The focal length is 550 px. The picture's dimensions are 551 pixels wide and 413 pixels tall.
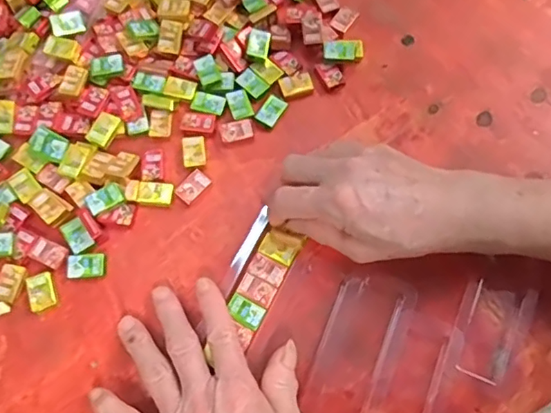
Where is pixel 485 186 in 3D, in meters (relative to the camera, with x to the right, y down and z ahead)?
(0.135, -0.013, 0.345)

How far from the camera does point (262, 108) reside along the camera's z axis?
1.424 feet

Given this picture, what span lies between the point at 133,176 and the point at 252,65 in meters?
0.133

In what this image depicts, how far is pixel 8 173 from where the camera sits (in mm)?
414

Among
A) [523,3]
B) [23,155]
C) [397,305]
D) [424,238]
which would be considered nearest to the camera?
[424,238]

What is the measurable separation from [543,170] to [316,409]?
25.0 centimetres

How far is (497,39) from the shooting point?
0.459 metres

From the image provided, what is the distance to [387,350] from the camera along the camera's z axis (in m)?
0.371

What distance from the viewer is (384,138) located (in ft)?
1.408

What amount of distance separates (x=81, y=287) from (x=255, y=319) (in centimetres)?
12.7

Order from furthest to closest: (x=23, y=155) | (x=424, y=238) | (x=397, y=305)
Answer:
(x=23, y=155) → (x=397, y=305) → (x=424, y=238)

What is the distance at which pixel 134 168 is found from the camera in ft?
1.364

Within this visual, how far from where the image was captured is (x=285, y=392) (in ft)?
1.113

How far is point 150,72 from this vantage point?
17.54 inches

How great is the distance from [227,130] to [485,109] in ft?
0.682

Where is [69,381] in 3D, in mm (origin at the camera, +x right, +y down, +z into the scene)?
(-138, 117, 371)

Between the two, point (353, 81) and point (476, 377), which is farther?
point (353, 81)

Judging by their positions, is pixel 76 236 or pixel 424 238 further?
pixel 76 236

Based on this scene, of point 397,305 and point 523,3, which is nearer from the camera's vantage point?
point 397,305

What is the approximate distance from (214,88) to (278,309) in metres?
0.185

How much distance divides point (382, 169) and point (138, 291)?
19.1 cm

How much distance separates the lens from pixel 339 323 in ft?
1.238

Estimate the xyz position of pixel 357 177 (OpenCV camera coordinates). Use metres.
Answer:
(0.051, -0.018, 0.337)
